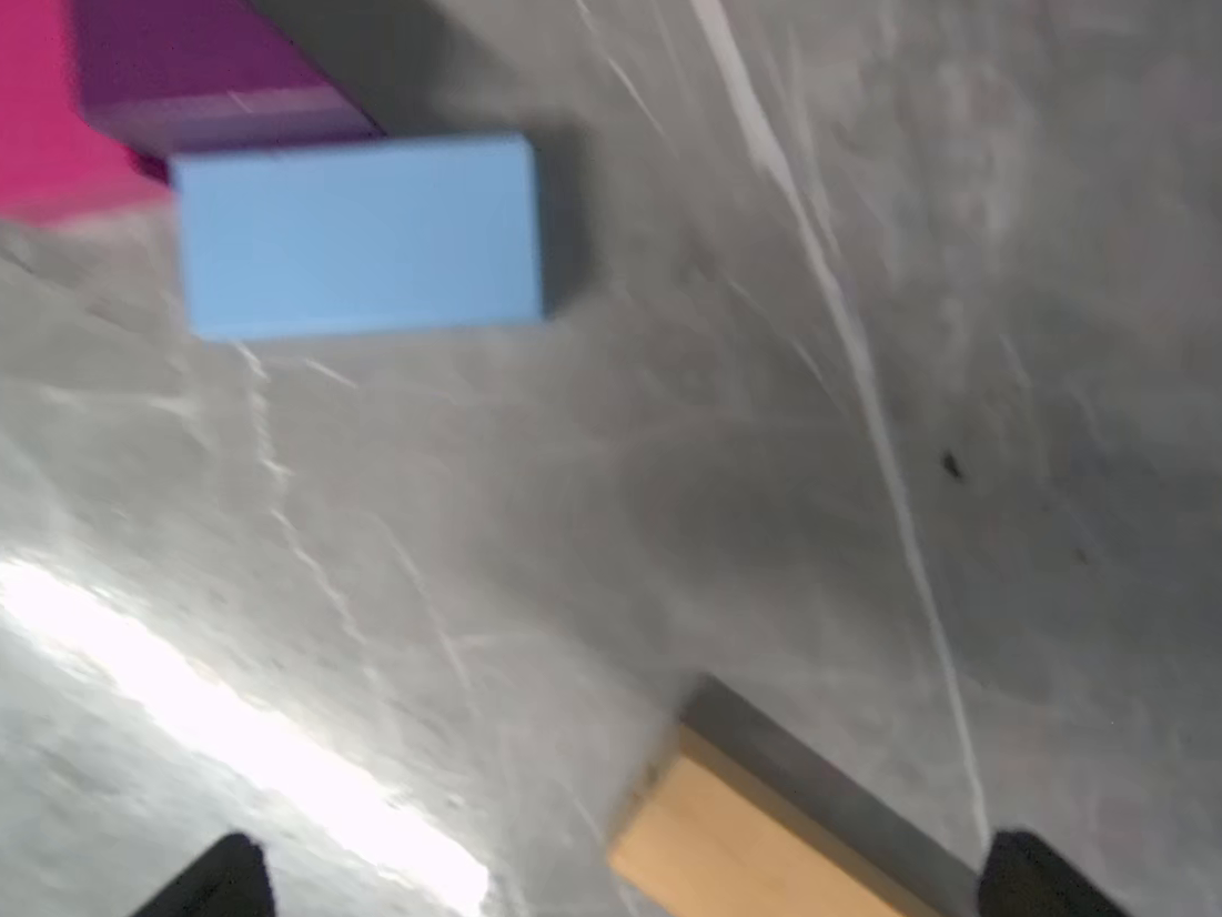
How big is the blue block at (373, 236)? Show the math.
True size ≈ 6.2 cm
Opposite edges: (182, 248), (537, 226)
Size in pixels = sqrt((537 - 182)^2 + (248 - 226)^2) = 356 px
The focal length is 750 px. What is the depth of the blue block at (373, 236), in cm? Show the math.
Distance = focal length * true size / size in pixels = 750 * 6.2 / 356 = 13.1 cm
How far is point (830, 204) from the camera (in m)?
0.14
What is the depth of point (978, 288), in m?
0.14
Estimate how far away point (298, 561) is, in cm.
14.8
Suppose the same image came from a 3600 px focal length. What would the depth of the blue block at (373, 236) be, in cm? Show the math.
Distance = focal length * true size / size in pixels = 3600 * 6.2 / 356 = 62.7 cm
